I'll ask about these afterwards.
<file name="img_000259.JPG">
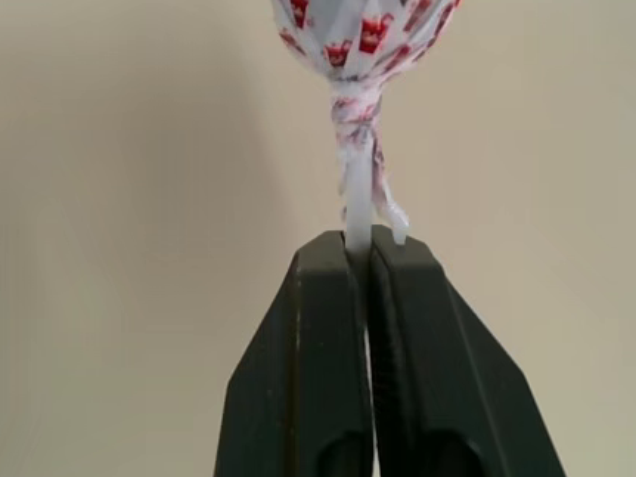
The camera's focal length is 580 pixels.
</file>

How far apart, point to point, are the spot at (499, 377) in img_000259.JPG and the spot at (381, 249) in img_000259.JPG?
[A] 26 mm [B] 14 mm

[A] 26 mm

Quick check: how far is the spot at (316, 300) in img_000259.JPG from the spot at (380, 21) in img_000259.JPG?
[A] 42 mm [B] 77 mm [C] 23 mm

[A] 42 mm

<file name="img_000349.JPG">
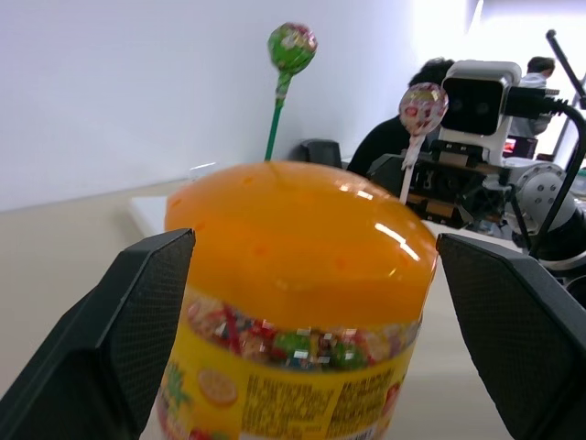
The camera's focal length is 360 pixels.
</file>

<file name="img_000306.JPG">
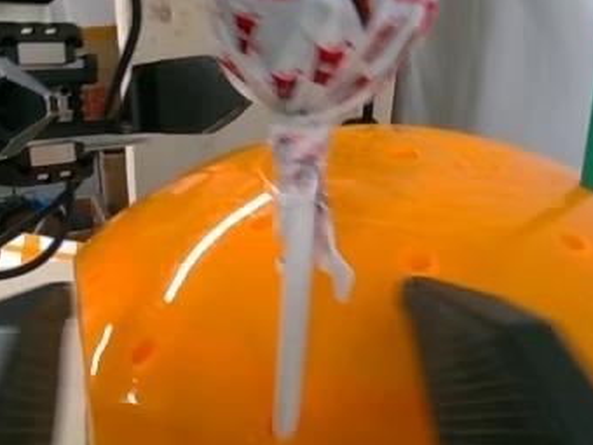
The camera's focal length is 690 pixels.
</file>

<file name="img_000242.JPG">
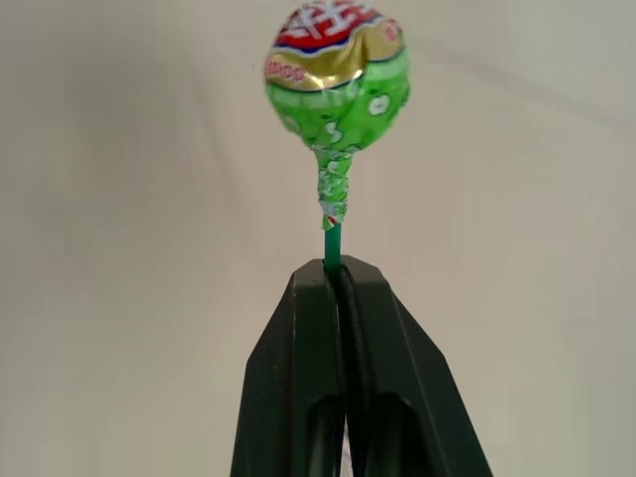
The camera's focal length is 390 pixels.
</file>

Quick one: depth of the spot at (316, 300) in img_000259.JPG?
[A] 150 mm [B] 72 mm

[B] 72 mm

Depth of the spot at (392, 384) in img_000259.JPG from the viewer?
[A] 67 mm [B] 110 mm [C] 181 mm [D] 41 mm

[A] 67 mm

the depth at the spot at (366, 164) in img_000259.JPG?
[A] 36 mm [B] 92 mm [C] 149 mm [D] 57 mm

[B] 92 mm

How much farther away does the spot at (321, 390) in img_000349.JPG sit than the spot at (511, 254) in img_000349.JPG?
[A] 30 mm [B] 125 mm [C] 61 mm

[C] 61 mm

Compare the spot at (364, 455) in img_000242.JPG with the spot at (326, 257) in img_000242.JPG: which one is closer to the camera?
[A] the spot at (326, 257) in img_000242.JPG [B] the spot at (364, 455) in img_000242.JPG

[B] the spot at (364, 455) in img_000242.JPG

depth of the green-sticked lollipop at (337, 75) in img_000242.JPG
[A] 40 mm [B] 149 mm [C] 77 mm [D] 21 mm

[C] 77 mm

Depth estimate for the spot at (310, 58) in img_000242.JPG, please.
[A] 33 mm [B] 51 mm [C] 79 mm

[C] 79 mm

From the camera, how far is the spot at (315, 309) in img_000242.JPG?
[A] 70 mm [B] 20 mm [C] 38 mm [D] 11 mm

[A] 70 mm

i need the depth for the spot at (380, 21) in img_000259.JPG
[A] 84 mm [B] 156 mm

[A] 84 mm

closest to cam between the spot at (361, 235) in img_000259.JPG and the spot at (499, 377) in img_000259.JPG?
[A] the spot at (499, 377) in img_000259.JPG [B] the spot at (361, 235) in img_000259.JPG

[A] the spot at (499, 377) in img_000259.JPG

